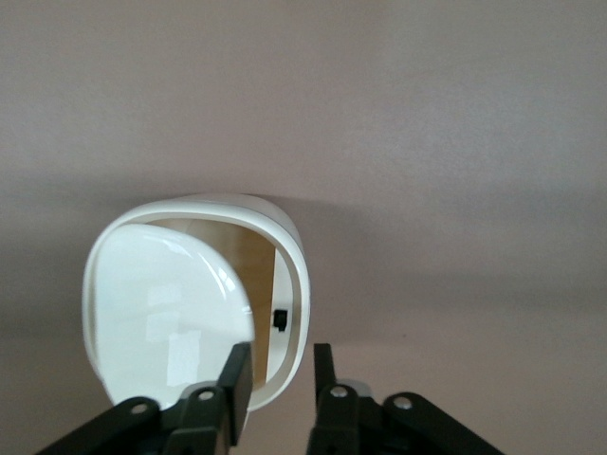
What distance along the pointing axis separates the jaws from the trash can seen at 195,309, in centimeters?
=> 5.4 centimeters
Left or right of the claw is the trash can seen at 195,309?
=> Left
